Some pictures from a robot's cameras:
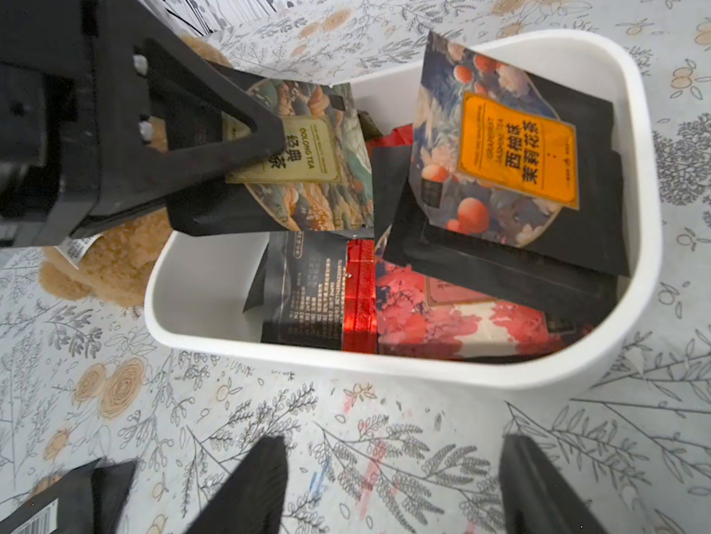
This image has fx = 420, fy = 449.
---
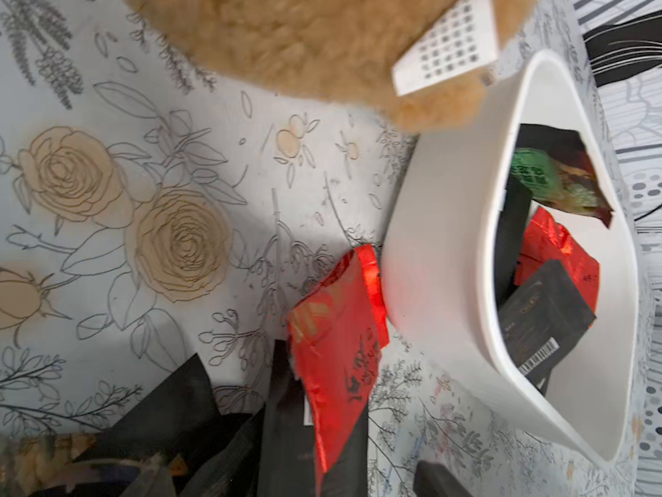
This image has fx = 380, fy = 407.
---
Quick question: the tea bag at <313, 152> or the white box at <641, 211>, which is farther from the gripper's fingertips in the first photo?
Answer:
The tea bag.
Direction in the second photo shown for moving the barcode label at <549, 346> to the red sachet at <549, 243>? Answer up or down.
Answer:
Up.
